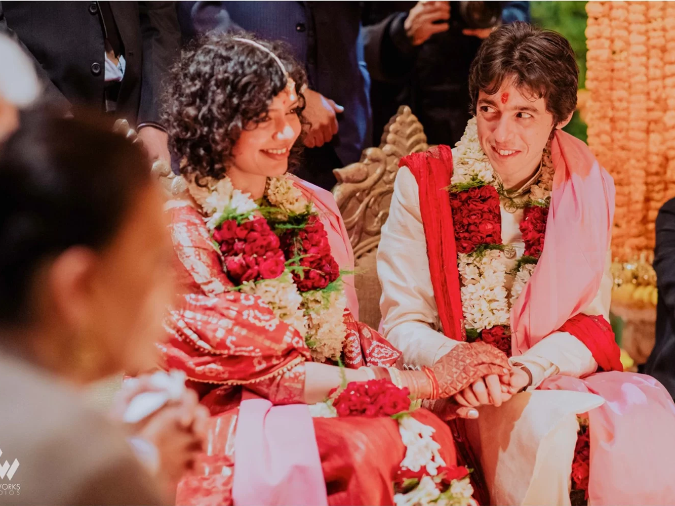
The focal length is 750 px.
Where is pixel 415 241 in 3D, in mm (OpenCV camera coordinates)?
(252, -38, 2439)

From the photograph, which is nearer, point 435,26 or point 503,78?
point 503,78

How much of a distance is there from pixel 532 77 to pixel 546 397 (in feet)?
3.15

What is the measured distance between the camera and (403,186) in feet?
8.16

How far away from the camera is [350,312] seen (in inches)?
89.2

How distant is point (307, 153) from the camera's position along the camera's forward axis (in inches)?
108

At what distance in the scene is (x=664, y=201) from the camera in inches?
128

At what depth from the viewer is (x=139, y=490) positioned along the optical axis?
46.9 inches

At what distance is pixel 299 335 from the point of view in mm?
1938

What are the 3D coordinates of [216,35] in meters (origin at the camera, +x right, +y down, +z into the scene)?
(-0.33, -0.60, 2.07)

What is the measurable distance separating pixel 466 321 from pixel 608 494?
2.10 ft

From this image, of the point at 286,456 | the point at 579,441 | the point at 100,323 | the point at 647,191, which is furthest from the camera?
the point at 647,191

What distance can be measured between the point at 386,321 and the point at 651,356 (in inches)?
53.2

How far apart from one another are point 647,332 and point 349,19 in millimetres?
1943

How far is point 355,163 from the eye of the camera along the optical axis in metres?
2.79

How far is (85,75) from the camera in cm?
245

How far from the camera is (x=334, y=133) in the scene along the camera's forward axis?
8.98 feet

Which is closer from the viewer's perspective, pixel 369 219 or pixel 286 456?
pixel 286 456

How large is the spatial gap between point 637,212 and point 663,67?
24.9 inches

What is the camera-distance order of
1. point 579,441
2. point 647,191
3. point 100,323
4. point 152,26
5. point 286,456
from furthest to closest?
point 647,191 → point 152,26 → point 579,441 → point 286,456 → point 100,323

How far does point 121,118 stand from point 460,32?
1351 millimetres

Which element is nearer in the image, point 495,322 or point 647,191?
point 495,322

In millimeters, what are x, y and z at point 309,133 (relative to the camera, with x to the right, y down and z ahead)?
(-96, -412, 2597)
